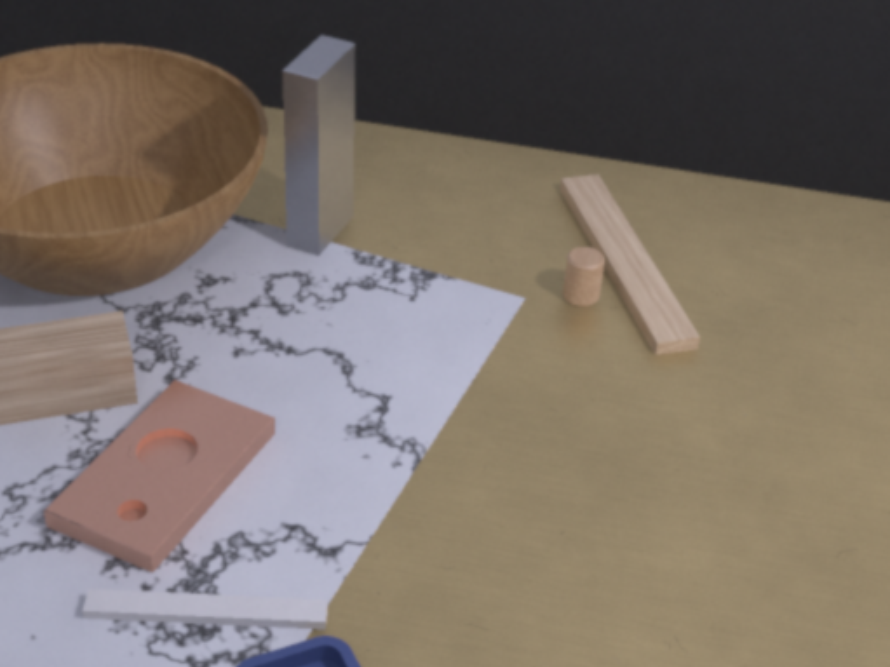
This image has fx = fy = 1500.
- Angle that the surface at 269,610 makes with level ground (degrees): 2
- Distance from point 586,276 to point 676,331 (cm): 4.9
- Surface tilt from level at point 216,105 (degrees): 66
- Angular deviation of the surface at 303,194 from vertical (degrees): 0
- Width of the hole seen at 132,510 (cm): 1.2
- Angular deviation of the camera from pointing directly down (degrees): 51
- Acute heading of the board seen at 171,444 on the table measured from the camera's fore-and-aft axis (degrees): 24
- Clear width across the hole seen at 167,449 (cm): 2.5
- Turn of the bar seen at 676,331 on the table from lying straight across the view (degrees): 75
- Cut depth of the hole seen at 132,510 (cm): 0.5
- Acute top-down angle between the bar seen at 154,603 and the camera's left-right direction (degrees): 1
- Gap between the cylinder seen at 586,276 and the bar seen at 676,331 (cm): 1.0
